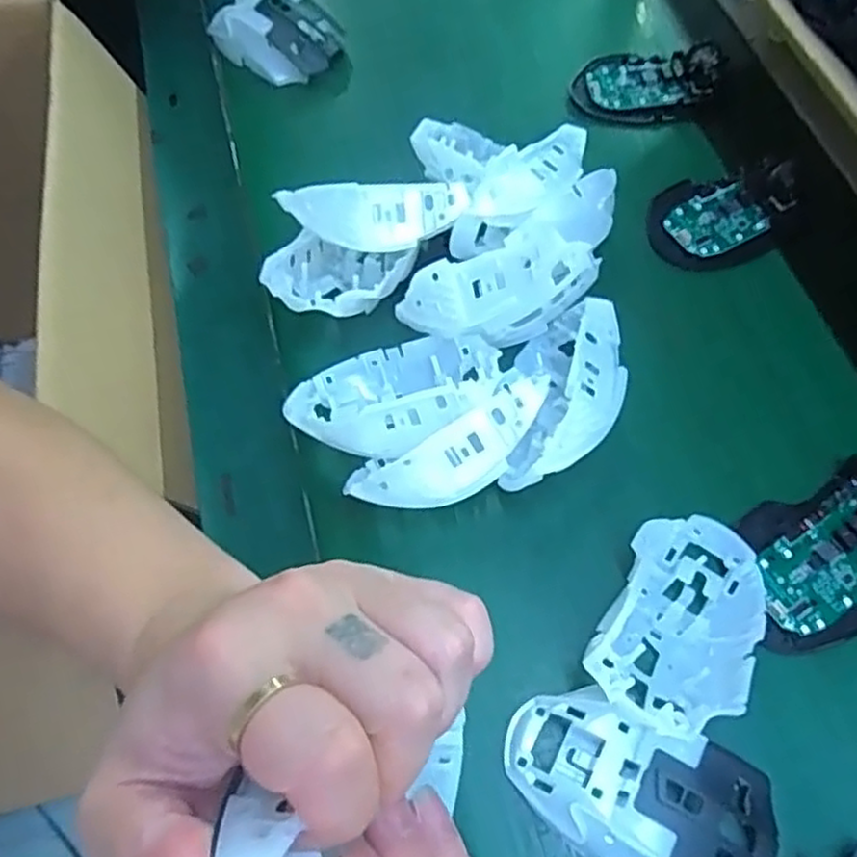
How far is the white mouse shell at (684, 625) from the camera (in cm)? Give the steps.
Endpoints: (676, 518), (678, 737)
True span ~ 10.2 cm
Span in pixels = sqrt((678 - 676)**2 + (737 - 518)**2) = 219 px
Focal length ~ 720 px
Distance from the camera = focal length * true span / span in pixels = 720 * 10.2 / 219 = 33.5 cm
